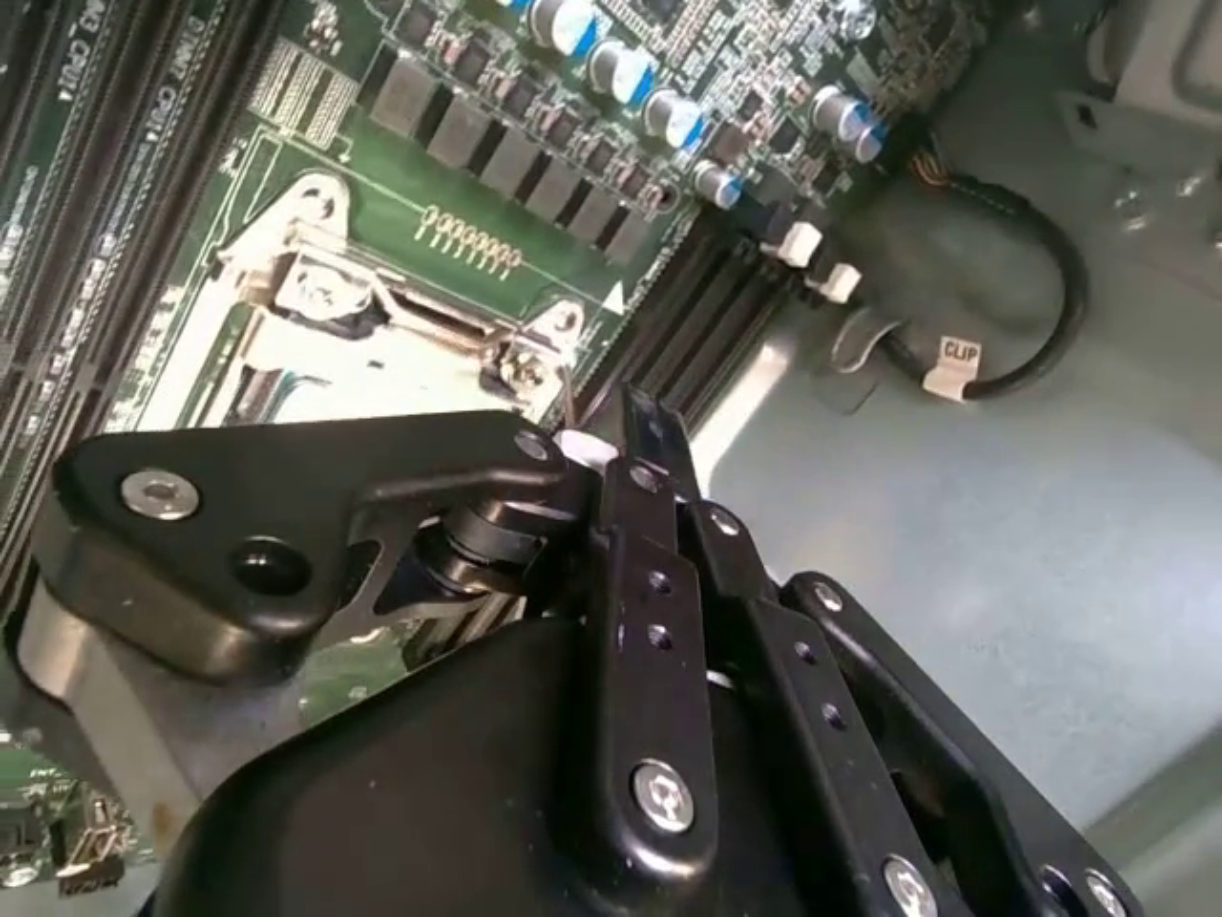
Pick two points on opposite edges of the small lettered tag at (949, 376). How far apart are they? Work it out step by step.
Real span ~ 1.3 cm
Endpoints: (941, 396), (966, 340)
Span in the image = sqrt((966 - 941)**2 + (396 - 340)**2) = 61 px
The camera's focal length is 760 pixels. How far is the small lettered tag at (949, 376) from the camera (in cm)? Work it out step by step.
Depth = focal length * real span / span in the image = 760 * 1.3 / 61 = 16.2 cm
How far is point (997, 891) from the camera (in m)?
0.075
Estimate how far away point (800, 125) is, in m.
0.162
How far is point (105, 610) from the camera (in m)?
0.065
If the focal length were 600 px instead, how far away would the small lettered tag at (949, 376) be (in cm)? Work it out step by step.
Depth = focal length * real span / span in the image = 600 * 1.3 / 61 = 12.8 cm
